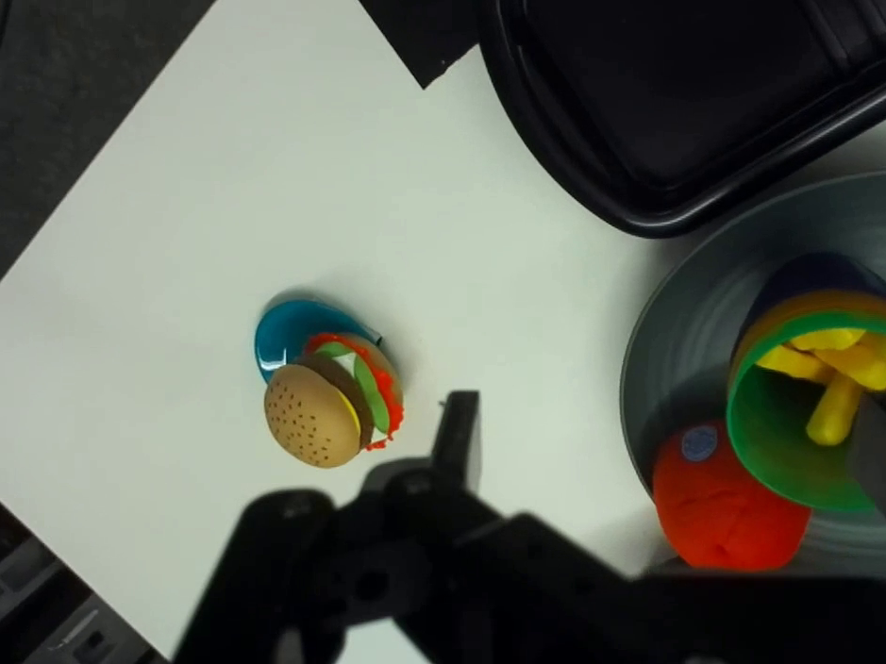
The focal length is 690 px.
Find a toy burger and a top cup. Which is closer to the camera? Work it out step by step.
Toy burger: at (312, 413), depth: about 39.6 cm
Top cup: at (787, 461), depth: about 27.3 cm
Depths: 27.3 < 39.6
Answer: top cup
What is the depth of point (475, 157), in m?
0.372
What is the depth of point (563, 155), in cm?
32.9
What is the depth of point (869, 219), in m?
0.317
